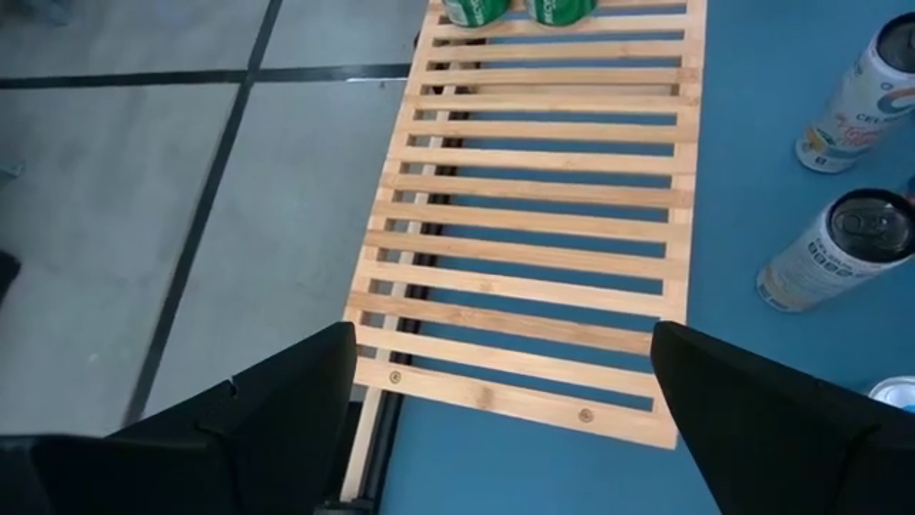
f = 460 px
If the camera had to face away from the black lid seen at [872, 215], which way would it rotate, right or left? left
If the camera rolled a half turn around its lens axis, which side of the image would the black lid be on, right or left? left
